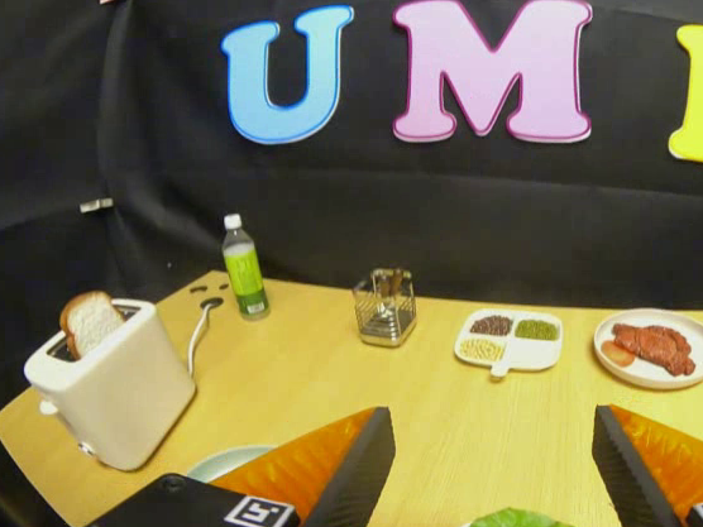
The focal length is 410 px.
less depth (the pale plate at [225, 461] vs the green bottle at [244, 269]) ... The pale plate.
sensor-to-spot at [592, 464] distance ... 335 millimetres.
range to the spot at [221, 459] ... 406 millimetres.
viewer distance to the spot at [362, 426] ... 138 millimetres.
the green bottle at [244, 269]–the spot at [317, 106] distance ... 389 millimetres.
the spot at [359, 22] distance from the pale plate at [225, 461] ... 839 millimetres.
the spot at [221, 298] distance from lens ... 922 millimetres.
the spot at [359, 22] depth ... 690 millimetres.
